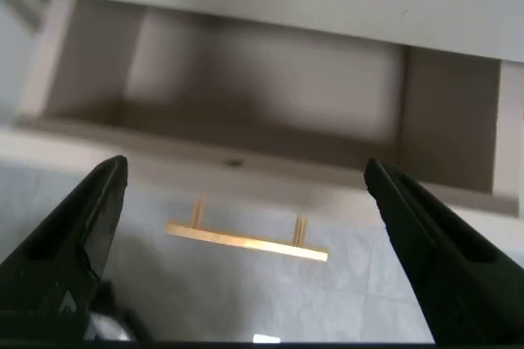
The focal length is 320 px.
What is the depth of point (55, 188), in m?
0.691
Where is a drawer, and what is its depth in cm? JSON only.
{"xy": [203, 90], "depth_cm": 34.5}
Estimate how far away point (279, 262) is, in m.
0.668
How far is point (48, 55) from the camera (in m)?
0.220
